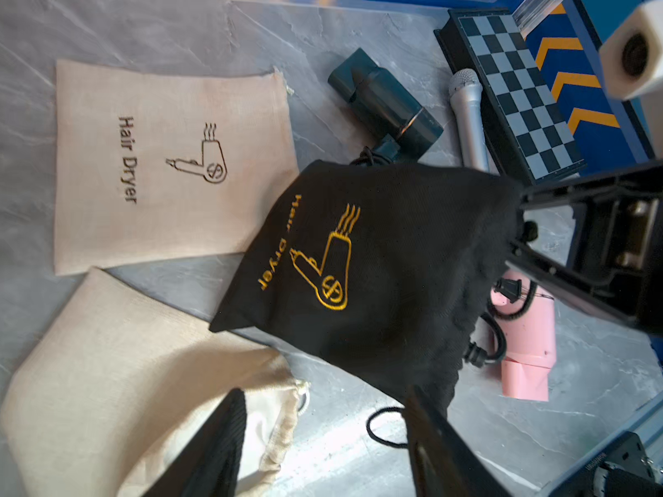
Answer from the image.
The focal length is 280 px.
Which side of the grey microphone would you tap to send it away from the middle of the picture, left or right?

left

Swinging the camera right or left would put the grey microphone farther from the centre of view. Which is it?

left

